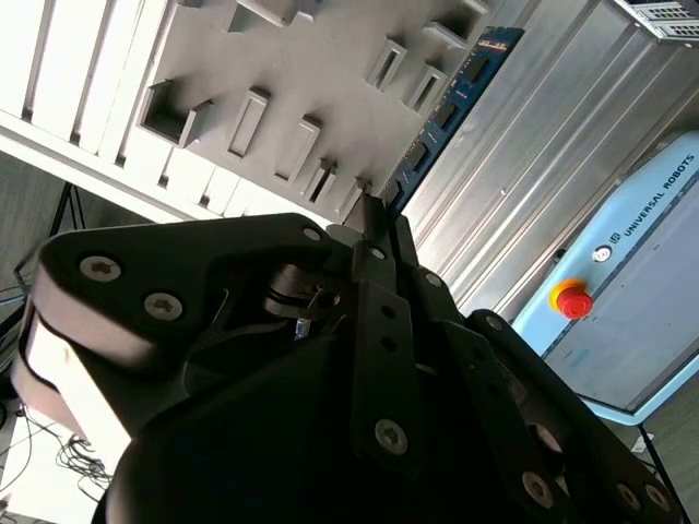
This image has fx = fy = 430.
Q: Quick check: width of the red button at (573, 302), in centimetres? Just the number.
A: 3.0
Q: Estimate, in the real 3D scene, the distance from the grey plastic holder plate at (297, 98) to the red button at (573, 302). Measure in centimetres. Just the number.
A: 30.3
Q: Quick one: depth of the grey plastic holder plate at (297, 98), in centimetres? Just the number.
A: 35.1
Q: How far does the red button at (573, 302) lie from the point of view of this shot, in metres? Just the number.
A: 0.392
